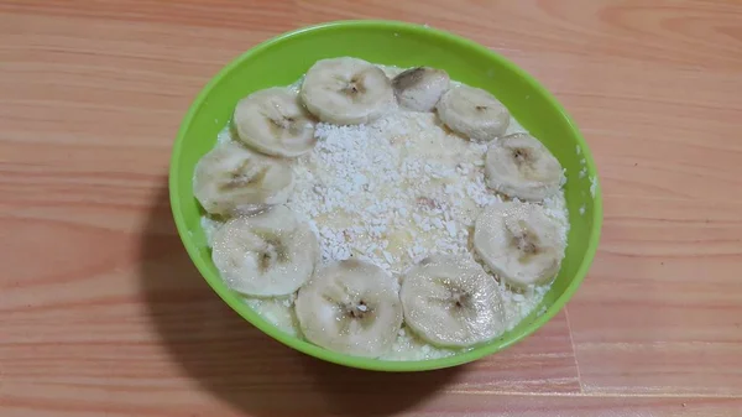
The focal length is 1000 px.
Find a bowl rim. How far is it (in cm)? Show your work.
Location: (376, 361)
Edges: (172, 172), (595, 243)
Size in the image = √((595 − 172)² + (243 − 172)²) = 429 px
Real size ≈ 12.6 cm
Distance from the camera = focal length × real size / size in the image = 1000 × 12.6 / 429 = 29.4 cm
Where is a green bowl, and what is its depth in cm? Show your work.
Location: (400, 55)
Edges: (188, 114), (596, 188)
Size in the image = √((596 − 188)² + (188 − 114)²) = 415 px
Real size ≈ 14.7 cm
Distance from the camera = focal length × real size / size in the image = 1000 × 14.7 / 415 = 35.4 cm
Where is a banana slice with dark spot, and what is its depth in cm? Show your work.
Location: (350, 308)
Edges: (297, 297), (401, 319)
Size in the image = √((401 − 297)² + (319 − 297)²) = 106 px
Real size ≈ 3.3 cm
Distance from the camera = focal length × real size / size in the image = 1000 × 3.3 / 106 = 31.1 cm
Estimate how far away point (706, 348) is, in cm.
36.3
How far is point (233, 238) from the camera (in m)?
0.317
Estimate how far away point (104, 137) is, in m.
0.382
